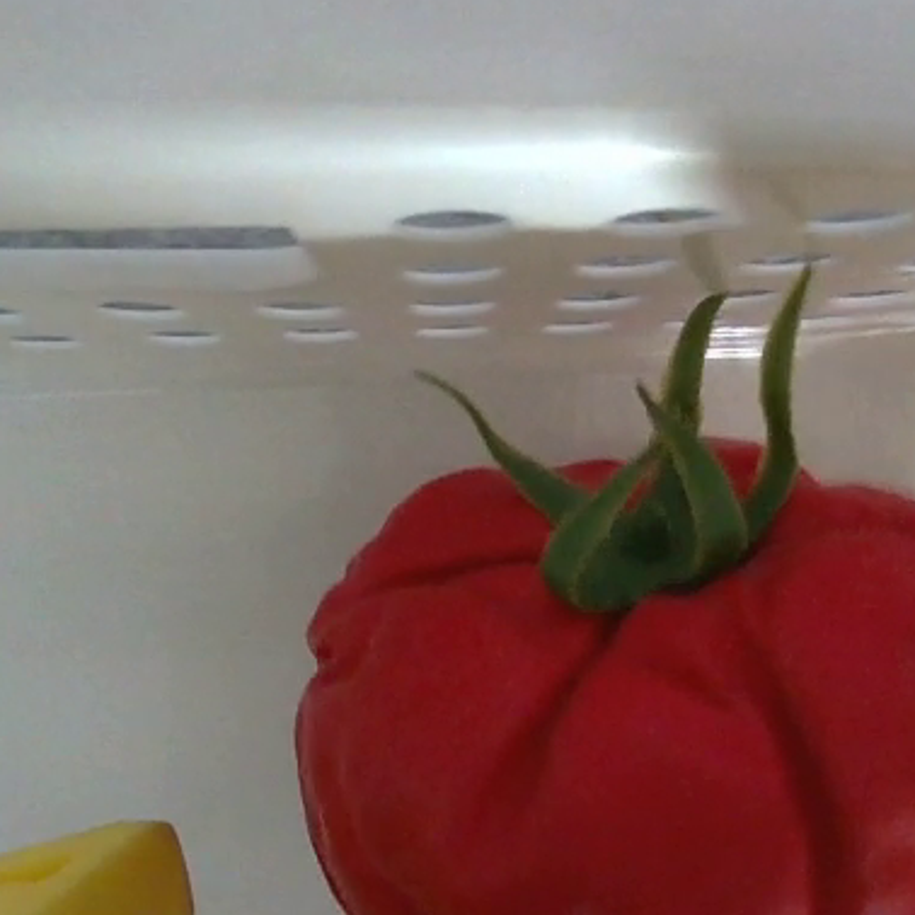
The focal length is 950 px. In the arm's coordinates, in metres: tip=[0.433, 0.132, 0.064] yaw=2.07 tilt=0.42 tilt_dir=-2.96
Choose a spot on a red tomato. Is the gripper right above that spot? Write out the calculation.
Red tomato: pixel (686, 749)
Where the gripper would land: (602, 862)
Error right in the picture ~ 0.004 m
Error up in the picture ~ 0.017 m
Picture right, in the arm's axes = (cos(yaw), sin(yaw)) = (cos(2.07), sin(2.07)) = (-0.479, 0.878)
Picture up, in the arm's axes = (-sin(yaw), cos(yaw)) = (-0.878, -0.479)
Move = error right * picture right + error up * picture up = 0.004 * (-0.479, 0.878) + 0.017 * (-0.878, -0.479) = (-0.017, -0.005) m
Target = tip + move = (0.433, 0.132) + (-0.017, -0.005) = (0.416, 0.127) m
Distance to move = sqrt((-0.017)**2 + (-0.005)**2) = 0.018 m
Lined up (within 0.02 m)? 0.018 < 0.02, so yes
